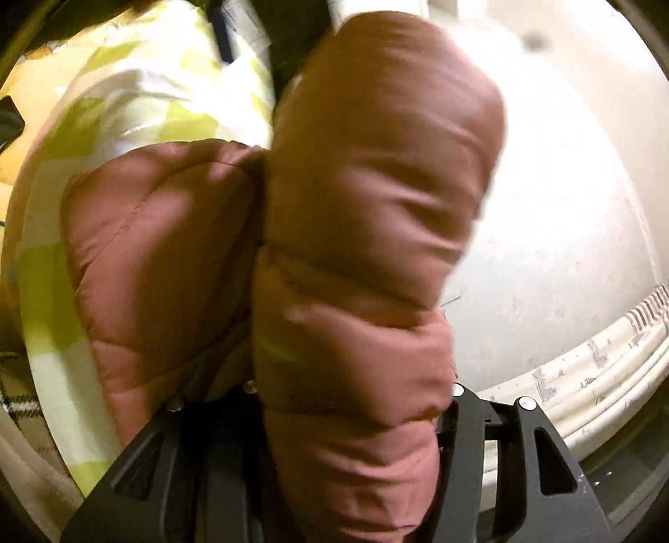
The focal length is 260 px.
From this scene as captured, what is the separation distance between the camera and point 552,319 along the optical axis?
103.7 centimetres

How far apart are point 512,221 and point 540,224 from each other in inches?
7.55

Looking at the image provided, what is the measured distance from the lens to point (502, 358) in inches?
43.97

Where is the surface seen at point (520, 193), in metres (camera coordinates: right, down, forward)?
(1.043, -0.472, 1.140)

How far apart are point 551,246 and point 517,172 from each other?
468 mm

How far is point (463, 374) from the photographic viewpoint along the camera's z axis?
117.1cm

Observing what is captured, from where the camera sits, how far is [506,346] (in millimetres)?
1116

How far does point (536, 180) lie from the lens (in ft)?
3.628

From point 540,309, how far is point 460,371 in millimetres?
565

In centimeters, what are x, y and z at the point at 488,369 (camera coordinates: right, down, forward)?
(80.6, 49.0, 113.3)

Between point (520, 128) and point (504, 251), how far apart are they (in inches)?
34.17

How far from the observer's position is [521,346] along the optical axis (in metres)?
1.088

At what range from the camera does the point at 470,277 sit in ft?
3.952

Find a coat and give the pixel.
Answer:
(159, 259)

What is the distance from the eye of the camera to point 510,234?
3.780ft
